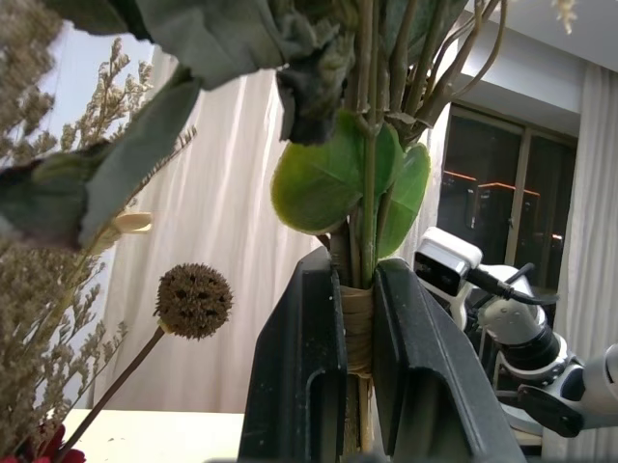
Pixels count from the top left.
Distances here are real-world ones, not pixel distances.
Distance between the spot at (359, 423) and the spot at (455, 375) please Answer: 0.038 m
is the spot at (455, 375) further away than 0.09 m from cam Answer: No
From where this photo was taken, how far away is the spot at (415, 123)? Answer: 0.086 m
How much is the distance from the spot at (31, 193) to the spot at (148, 158)? Answer: 0.022 m
Find the depth of the spot at (148, 158). Answer: 0.072 m
So how far away from us is the spot at (167, 21) in this picture? Answer: 0.064 m
Which is farther out, the spot at (31, 193) or the spot at (359, 423)? Answer: The spot at (359, 423)
